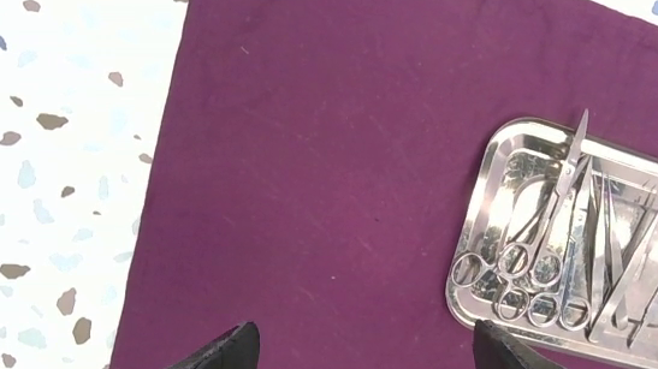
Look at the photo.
Operator: Along the approach axis only, how far from the fingertips to the small shiny rectangular steel tray seen at (525, 153)? Use a full sentence.
Robot: The forward distance from the fingertips along the gripper's axis to the small shiny rectangular steel tray seen at (525, 153) is 207 millimetres.
Operator: Along the approach direction, how far must the gripper still advance to reach the purple cloth seen at (343, 89)? Use a full sentence.
Robot: The forward distance from the fingertips along the gripper's axis to the purple cloth seen at (343, 89) is 226 millimetres.
Operator: In the left-right direction, how far is the purple cloth seen at (343, 89) from the fingers? Use a full sentence.
Robot: Relative to the jaws, the side-to-side position of the purple cloth seen at (343, 89) is 25 millimetres left.
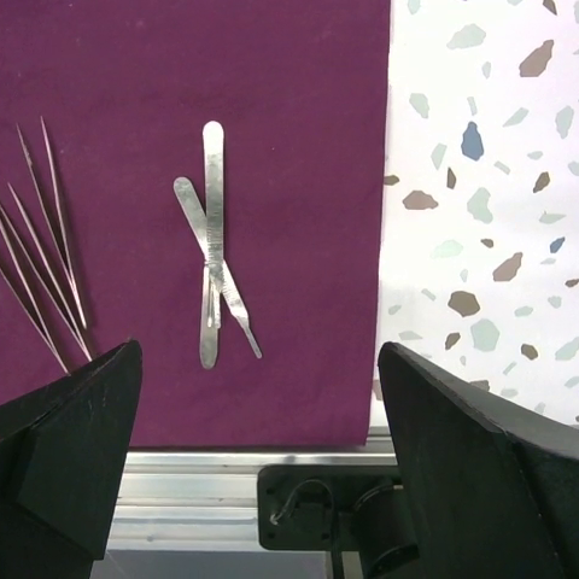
Operator: Along the approach axis only, how far from the fingertips to the thin silver instrument seen at (186, 193)? Use a full sentence.
Robot: The forward distance from the fingertips along the gripper's axis to the thin silver instrument seen at (186, 193) is 147 millimetres.
Operator: In the left-right direction, how far is the thin silver instrument seen at (186, 193) from the fingers? Use a full sentence.
Robot: Relative to the jaws, the side-to-side position of the thin silver instrument seen at (186, 193) is 45 millimetres left.
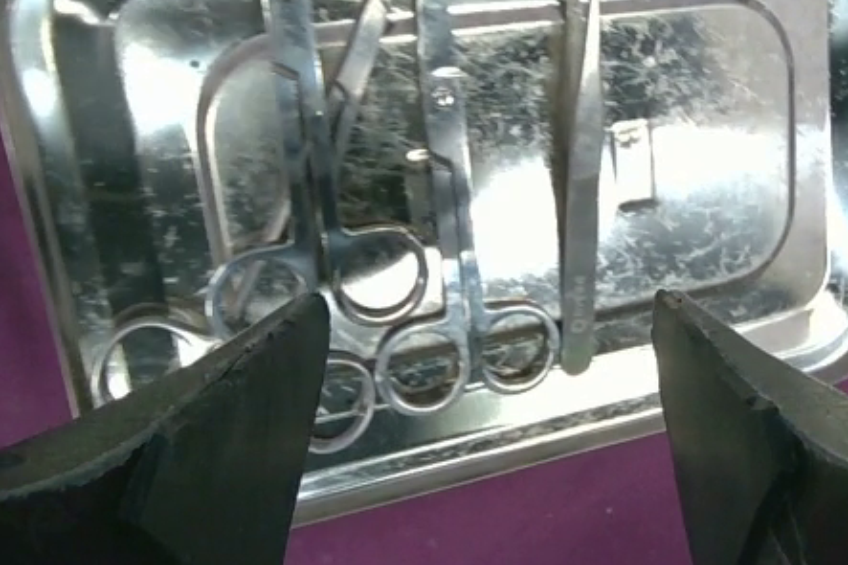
Operator: Along the approach axis only, how far from the fingertips to the thin silver instrument seen at (468, 322)? Use a full sentence.
Robot: The forward distance from the fingertips along the gripper's axis to the thin silver instrument seen at (468, 322) is 29 millimetres.
Operator: In the left-right direction, how far is the thin silver instrument seen at (468, 322) from the fingers? Use a full sentence.
Robot: Relative to the jaws, the side-to-side position of the thin silver instrument seen at (468, 322) is 10 millimetres left.
